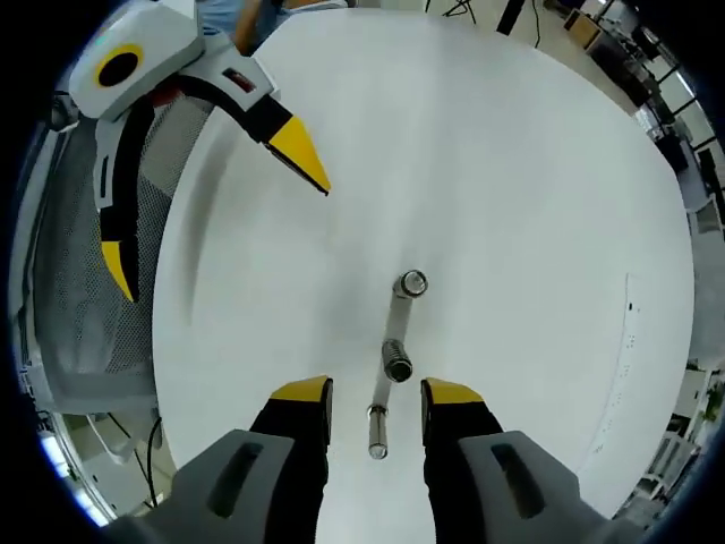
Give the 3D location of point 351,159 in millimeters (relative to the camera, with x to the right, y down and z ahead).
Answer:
(-18, -102, 191)

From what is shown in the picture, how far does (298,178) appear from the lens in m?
0.190

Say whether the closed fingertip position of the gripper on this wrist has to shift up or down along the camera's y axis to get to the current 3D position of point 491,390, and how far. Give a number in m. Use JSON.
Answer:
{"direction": "down", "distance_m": 0.036}

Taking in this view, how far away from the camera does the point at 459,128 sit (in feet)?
0.637

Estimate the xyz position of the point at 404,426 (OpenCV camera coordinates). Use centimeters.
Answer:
(2.7, 12.5, 17.1)

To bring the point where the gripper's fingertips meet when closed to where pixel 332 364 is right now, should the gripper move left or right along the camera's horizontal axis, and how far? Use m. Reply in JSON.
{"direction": "left", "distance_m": 0.035}

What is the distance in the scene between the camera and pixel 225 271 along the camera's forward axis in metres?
0.183

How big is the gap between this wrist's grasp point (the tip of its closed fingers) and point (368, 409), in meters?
0.065

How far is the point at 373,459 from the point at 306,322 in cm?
13.7

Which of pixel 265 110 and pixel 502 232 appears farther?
pixel 502 232

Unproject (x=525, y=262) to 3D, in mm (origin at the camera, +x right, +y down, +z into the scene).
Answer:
(136, -13, 182)

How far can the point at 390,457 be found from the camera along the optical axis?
16.8cm

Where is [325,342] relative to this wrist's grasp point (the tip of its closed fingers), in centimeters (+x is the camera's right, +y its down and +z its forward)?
(-4.0, -1.1, 5.2)

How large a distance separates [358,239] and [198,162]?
20.9 centimetres

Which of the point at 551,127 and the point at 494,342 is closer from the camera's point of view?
the point at 494,342

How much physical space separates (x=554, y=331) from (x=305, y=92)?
1.171ft

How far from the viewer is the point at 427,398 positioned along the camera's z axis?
0.282ft

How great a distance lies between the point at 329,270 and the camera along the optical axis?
18.3 cm

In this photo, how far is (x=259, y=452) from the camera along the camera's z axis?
0.051 metres

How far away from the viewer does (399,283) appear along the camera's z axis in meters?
0.177

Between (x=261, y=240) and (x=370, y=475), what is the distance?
0.233 metres

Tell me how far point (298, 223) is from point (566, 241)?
258mm

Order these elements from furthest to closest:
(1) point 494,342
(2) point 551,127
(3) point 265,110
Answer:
(2) point 551,127 → (1) point 494,342 → (3) point 265,110

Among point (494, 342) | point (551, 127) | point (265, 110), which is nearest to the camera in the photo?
point (265, 110)

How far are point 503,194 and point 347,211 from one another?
0.142 meters

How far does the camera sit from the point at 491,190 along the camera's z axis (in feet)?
0.616
